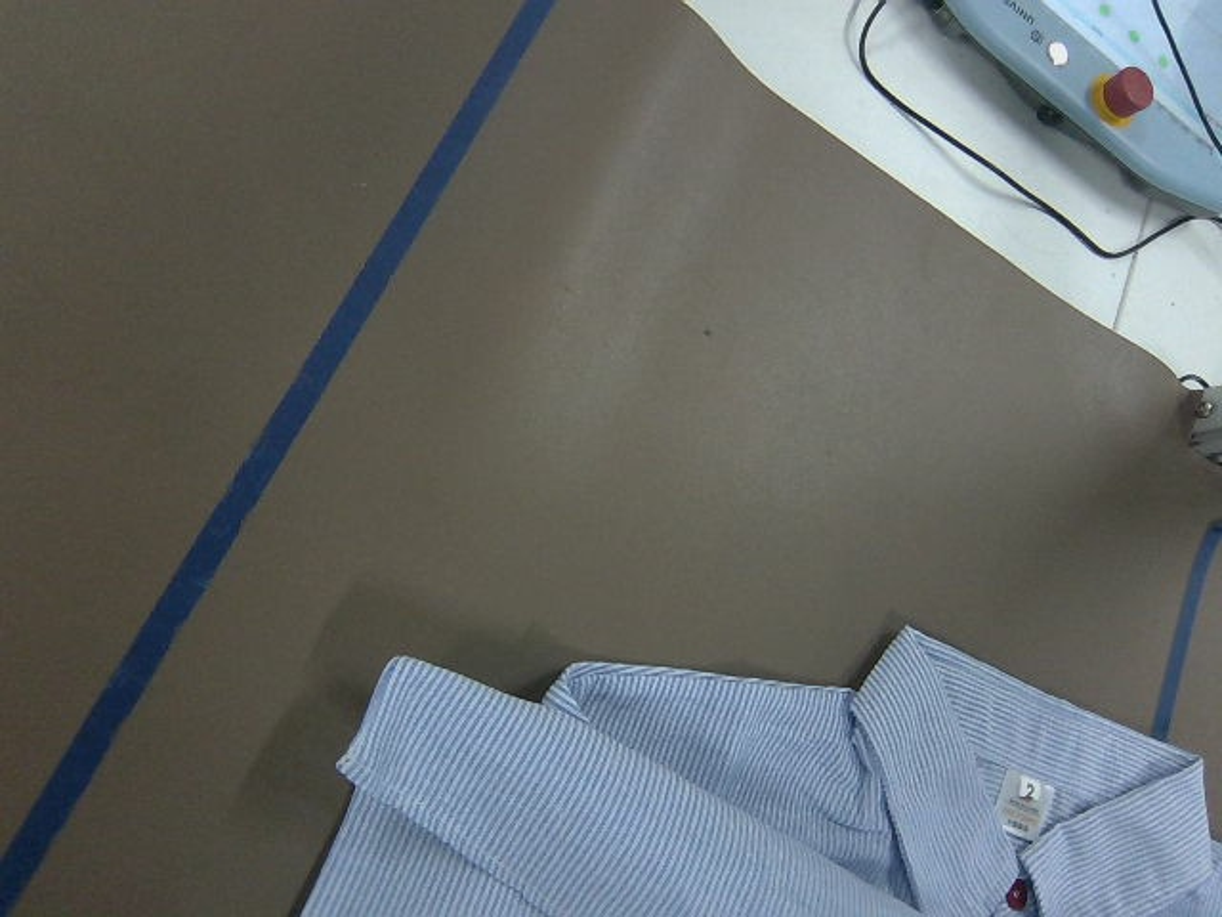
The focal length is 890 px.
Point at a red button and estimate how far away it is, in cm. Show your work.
Position in the image: (1131, 90)
Edge pixels: (1107, 102), (1149, 81)
Size in pixels = sqrt((1149 - 1107)**2 + (102 - 81)**2) = 47 px
Actual size ~ 2.8 cm
Distance from the camera = focal length * actual size / size in pixels = 890 * 2.8 / 47 = 53.0 cm
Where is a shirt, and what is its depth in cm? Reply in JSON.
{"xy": [652, 791], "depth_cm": 28.1}
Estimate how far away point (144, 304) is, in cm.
28.4
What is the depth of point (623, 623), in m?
0.323
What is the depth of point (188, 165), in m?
0.296
